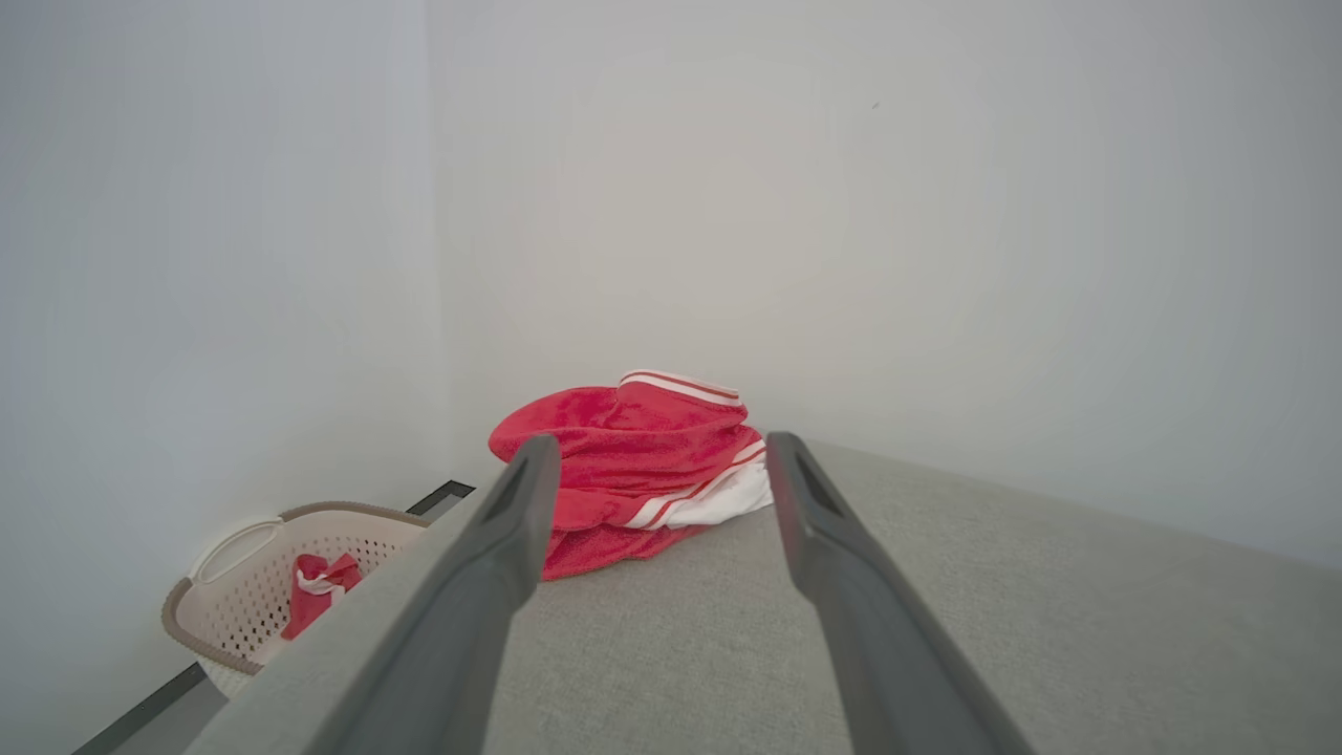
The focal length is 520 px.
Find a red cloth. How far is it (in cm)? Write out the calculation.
Position in the image: (650, 433)
Opposite edges: (603, 387), (668, 546)
Span in pixels = √((668 - 603)² + (546 - 387)²) = 172 px
True span ≈ 12.7 cm
Depth = focal length · true span / span in pixels = 520 · 12.7 / 172 = 38.4 cm
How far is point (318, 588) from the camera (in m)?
0.648
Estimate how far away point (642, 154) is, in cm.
65.7
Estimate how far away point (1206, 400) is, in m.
0.565
